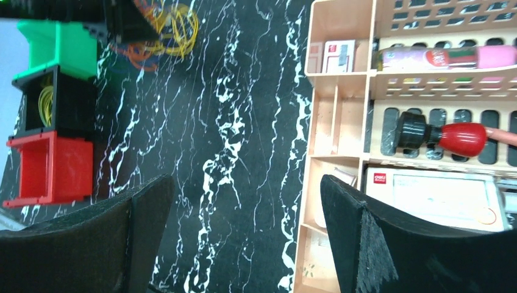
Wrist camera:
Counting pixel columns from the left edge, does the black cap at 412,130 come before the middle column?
no
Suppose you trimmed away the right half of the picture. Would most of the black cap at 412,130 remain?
no
